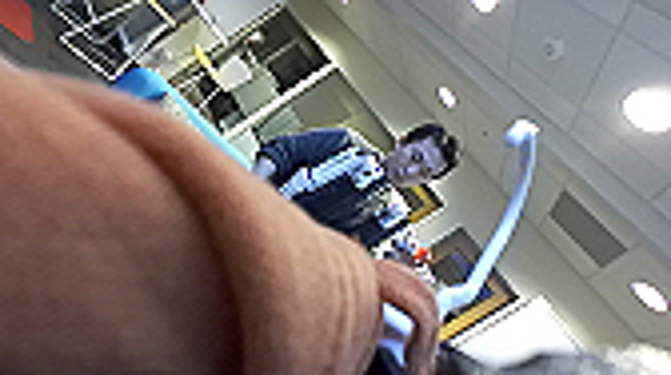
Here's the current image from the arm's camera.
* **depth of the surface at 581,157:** 2.42 meters
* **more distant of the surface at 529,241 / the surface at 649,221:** the surface at 529,241
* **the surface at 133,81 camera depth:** 1.64 meters
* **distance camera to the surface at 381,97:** 4.07 meters
